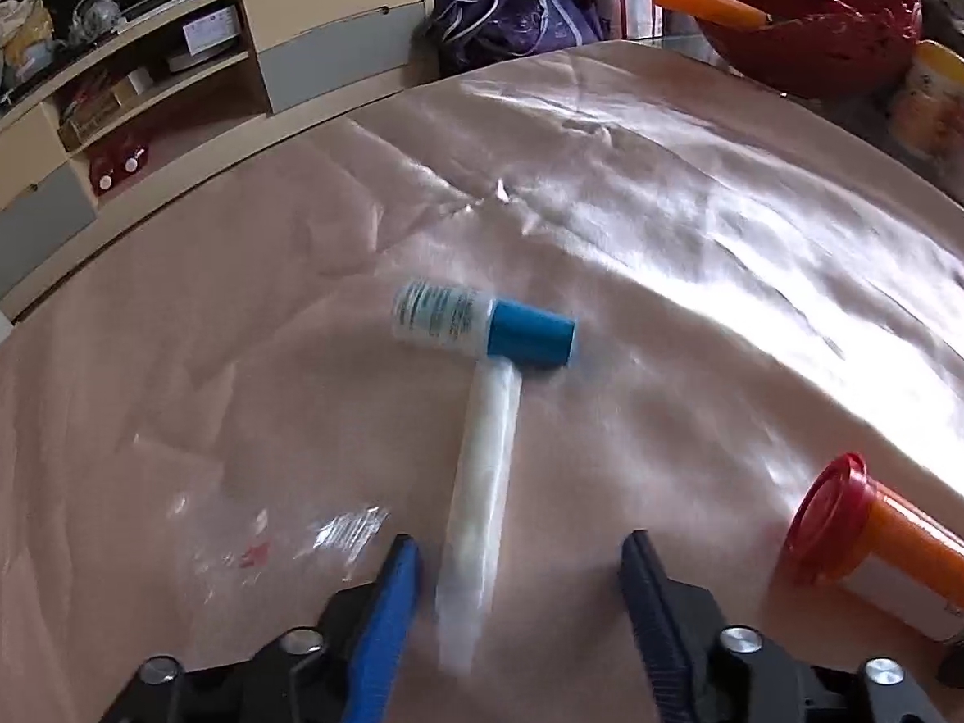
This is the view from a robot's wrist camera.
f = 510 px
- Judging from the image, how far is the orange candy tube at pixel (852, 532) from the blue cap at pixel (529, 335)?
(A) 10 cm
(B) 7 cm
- (A) 10 cm
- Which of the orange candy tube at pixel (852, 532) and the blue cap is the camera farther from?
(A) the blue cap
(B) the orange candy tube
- (A) the blue cap
